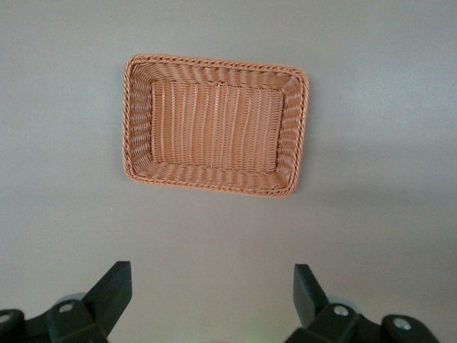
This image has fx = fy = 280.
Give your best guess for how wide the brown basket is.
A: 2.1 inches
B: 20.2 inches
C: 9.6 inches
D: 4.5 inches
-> C
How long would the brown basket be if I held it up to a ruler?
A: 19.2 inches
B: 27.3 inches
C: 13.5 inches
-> C
